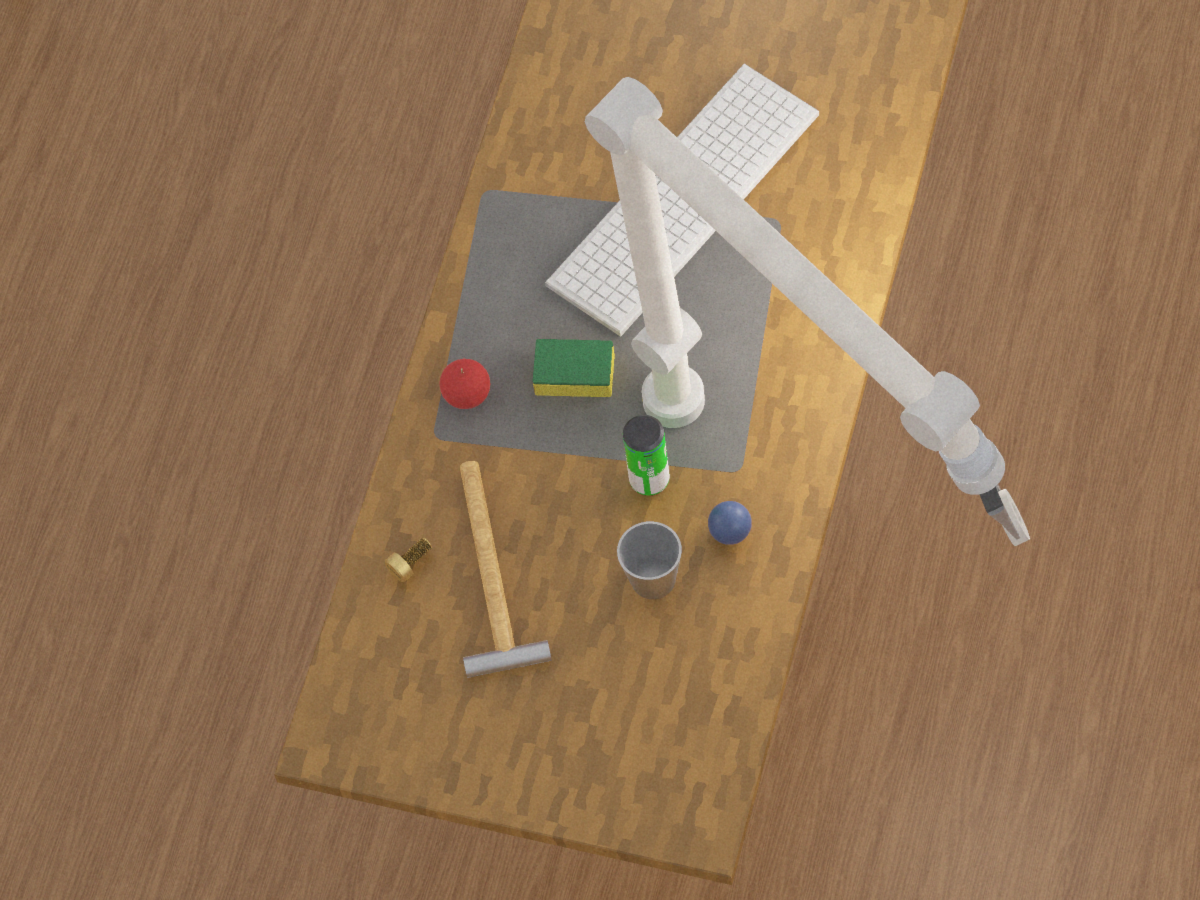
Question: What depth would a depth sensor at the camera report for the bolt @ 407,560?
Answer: Looks like 494 centimetres.

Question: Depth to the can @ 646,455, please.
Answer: Roughly 488 centimetres.

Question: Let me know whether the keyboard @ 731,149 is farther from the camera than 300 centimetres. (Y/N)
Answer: Y

